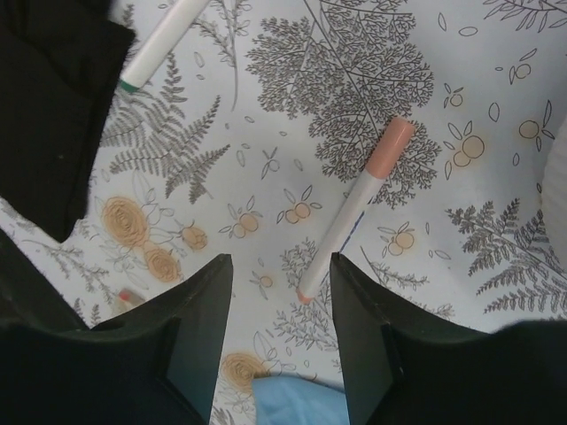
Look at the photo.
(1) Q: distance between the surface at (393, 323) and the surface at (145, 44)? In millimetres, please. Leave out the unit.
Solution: 196
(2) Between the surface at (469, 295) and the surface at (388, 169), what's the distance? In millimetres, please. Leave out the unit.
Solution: 88
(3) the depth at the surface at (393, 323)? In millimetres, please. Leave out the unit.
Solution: 75
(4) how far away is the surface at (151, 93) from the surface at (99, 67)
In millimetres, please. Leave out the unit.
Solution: 31
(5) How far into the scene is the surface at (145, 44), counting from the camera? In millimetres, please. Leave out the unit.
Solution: 193
